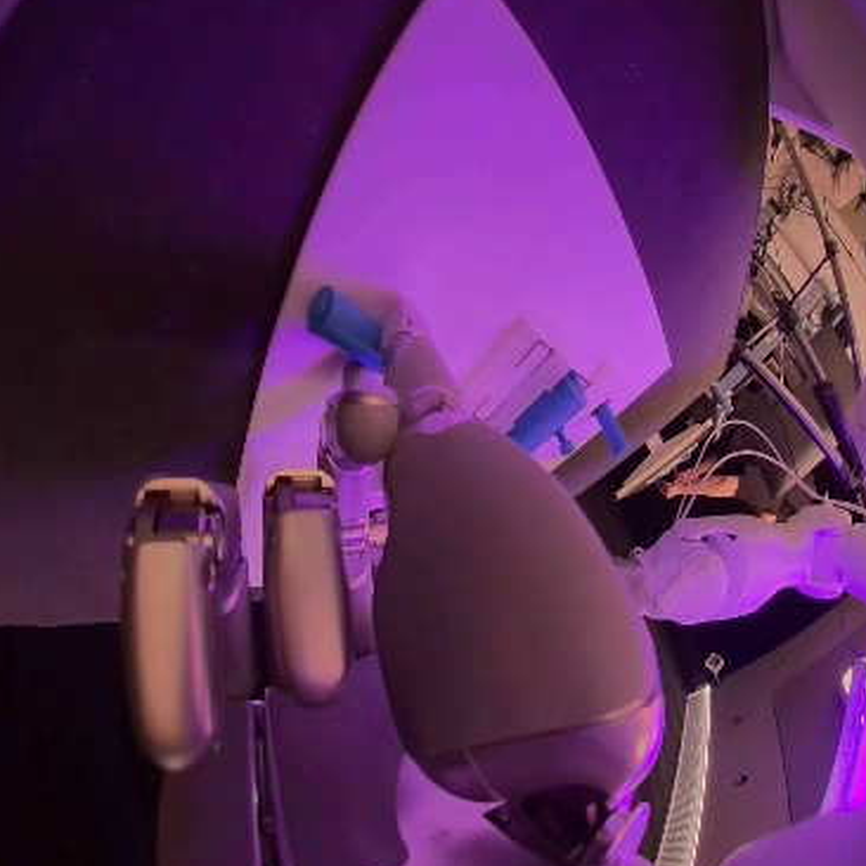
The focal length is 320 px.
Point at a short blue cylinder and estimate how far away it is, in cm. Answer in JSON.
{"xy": [346, 325], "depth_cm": 10.6}
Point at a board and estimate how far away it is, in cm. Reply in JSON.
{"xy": [483, 204], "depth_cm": 10.0}
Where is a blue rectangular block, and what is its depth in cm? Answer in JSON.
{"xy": [547, 412], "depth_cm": 19.0}
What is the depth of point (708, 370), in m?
0.429
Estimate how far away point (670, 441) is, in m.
1.278
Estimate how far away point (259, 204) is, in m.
0.075
